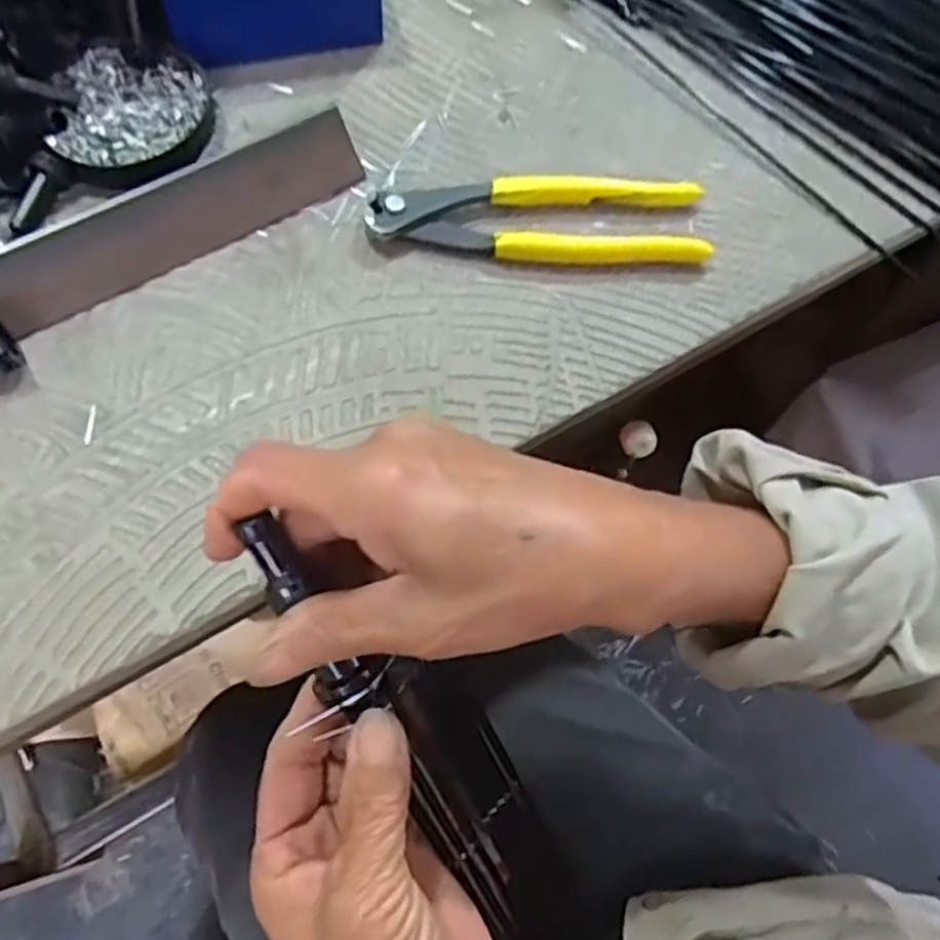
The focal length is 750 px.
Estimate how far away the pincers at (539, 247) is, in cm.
36.3
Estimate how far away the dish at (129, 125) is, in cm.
36.9
